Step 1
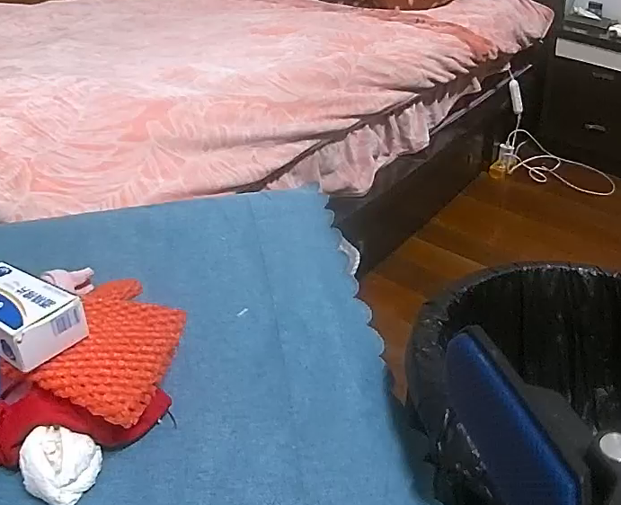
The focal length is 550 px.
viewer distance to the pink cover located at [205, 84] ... 91.6 centimeters
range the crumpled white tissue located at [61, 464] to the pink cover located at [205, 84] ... 75.0 centimeters
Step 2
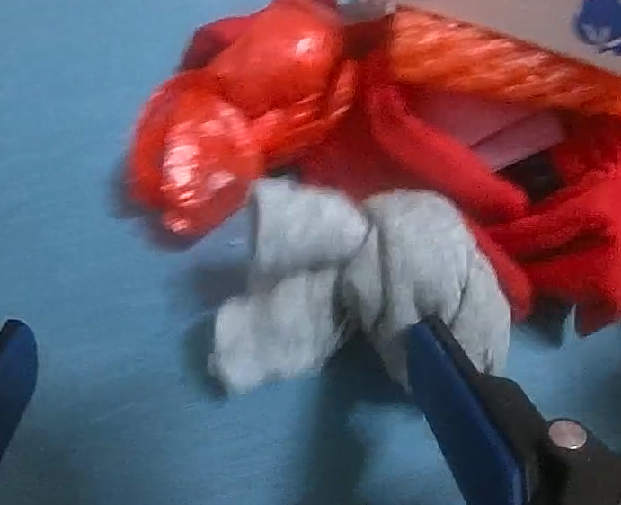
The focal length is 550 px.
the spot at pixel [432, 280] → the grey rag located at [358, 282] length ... 1.9 centimeters
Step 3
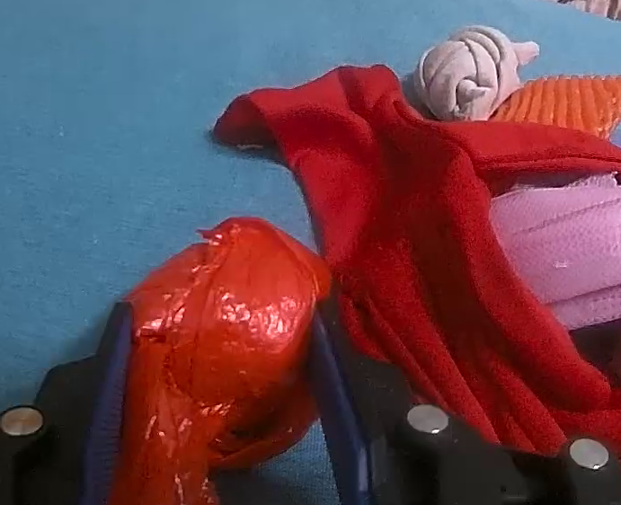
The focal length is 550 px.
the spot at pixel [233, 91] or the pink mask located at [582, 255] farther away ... the spot at pixel [233, 91]
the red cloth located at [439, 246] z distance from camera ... 14.8 centimeters
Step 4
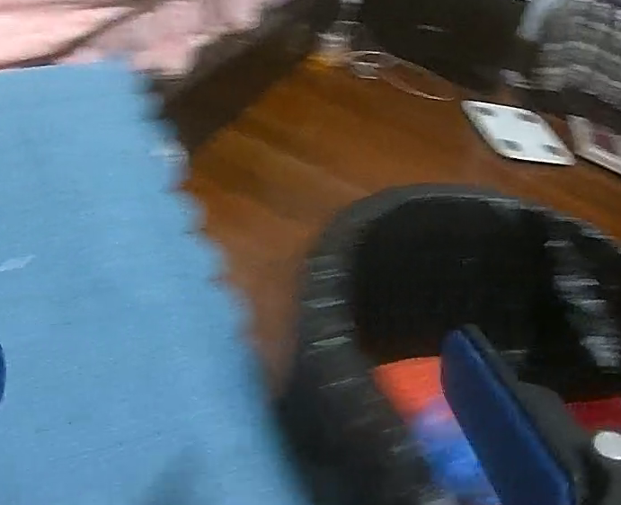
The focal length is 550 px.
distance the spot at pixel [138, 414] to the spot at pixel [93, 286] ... 7.6 centimeters
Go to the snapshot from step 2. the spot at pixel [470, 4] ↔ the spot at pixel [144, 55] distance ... 15.6 centimeters
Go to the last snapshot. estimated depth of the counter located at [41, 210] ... 29.0 centimeters
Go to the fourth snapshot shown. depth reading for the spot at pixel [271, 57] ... 131.2 centimeters
